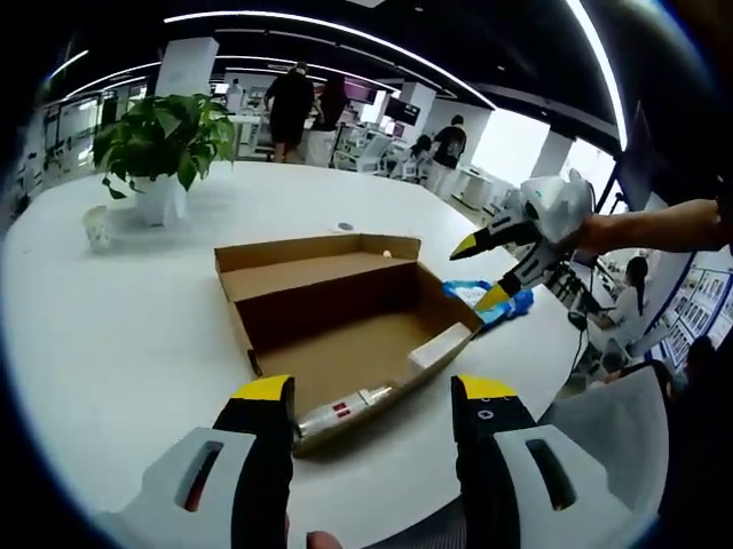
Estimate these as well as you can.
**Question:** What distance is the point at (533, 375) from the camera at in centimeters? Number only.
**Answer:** 37.7

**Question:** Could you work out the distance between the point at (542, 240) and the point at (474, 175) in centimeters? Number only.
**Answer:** 480.7

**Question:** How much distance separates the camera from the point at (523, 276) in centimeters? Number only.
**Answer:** 25.0

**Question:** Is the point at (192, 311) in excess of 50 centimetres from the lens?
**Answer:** Nope

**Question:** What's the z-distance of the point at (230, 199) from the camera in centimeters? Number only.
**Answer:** 56.6

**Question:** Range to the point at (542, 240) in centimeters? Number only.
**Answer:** 23.9

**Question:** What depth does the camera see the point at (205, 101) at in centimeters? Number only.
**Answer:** 33.3

